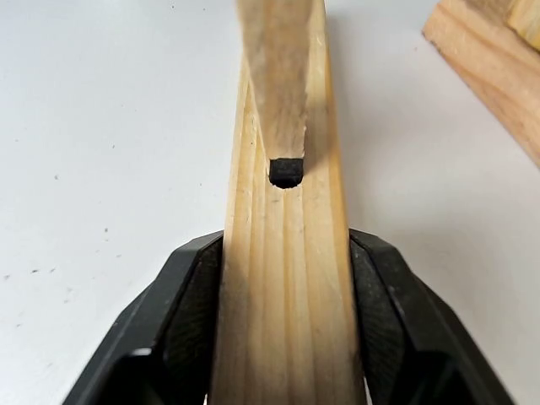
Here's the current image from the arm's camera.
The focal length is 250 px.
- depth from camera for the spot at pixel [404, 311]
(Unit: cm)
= 5.5
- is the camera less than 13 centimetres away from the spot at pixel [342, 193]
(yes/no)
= yes
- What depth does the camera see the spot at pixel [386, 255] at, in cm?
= 7.1
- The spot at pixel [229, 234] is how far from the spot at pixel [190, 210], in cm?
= 4.5
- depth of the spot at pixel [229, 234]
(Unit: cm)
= 8.3
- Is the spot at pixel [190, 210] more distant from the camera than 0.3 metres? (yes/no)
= no
